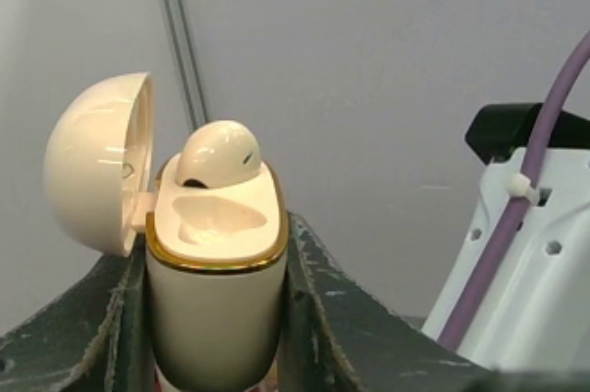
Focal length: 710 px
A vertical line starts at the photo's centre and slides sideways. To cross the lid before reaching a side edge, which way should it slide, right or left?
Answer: Left
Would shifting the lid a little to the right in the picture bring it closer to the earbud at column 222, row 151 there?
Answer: Yes
